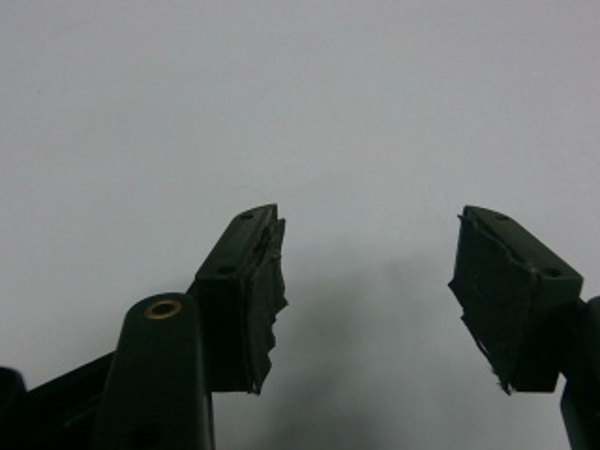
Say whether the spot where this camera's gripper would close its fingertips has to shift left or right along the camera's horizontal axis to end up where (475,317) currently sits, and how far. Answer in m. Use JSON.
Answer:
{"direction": "right", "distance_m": 0.023}

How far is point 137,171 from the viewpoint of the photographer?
19.0 centimetres

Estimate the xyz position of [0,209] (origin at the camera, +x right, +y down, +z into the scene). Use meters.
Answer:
(-0.125, -0.007, 0.180)

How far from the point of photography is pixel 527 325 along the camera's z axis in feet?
0.236

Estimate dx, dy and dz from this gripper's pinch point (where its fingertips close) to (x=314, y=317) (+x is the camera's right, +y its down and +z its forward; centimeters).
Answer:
(-1.3, 2.6, 3.4)

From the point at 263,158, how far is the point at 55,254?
93 mm

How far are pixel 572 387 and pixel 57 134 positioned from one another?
0.226m

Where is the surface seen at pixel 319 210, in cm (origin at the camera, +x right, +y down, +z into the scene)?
(0.9, -0.6, 17.3)

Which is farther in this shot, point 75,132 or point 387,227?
point 75,132

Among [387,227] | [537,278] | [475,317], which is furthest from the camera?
[387,227]

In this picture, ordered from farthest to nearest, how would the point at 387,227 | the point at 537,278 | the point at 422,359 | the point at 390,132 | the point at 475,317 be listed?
the point at 390,132 > the point at 387,227 > the point at 422,359 > the point at 475,317 > the point at 537,278

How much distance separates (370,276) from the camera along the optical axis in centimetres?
15.5

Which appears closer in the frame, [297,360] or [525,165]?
[297,360]

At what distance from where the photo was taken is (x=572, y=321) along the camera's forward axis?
0.227ft

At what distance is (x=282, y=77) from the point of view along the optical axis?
224 millimetres

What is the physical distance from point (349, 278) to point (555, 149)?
0.410ft

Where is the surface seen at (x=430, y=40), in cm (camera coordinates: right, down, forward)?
(7.9, -11.2, 24.1)

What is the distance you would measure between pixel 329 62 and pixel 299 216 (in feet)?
0.353

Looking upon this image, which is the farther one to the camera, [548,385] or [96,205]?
[96,205]

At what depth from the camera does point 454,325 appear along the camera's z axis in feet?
0.465

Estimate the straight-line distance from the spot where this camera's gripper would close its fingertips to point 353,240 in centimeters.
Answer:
5.2

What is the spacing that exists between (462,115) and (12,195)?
0.697 ft

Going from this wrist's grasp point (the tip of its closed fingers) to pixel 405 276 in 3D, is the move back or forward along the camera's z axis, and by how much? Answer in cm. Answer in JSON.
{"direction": "forward", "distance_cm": 4.2}

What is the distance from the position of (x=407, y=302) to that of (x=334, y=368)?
0.036m

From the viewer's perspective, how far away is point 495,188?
177 mm

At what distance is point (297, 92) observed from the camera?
217 millimetres

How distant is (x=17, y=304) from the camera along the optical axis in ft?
0.510
